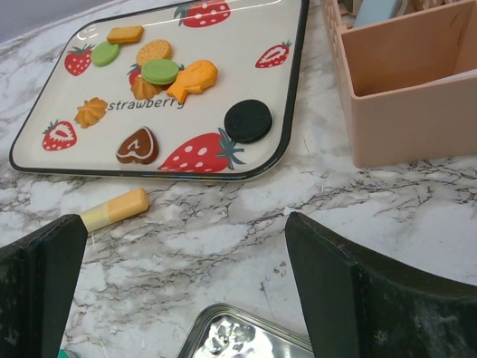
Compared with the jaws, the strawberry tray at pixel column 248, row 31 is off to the right.
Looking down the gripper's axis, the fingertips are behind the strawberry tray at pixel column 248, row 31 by 32 centimetres.
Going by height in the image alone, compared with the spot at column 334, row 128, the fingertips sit lower.
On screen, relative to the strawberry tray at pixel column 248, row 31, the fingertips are lower.
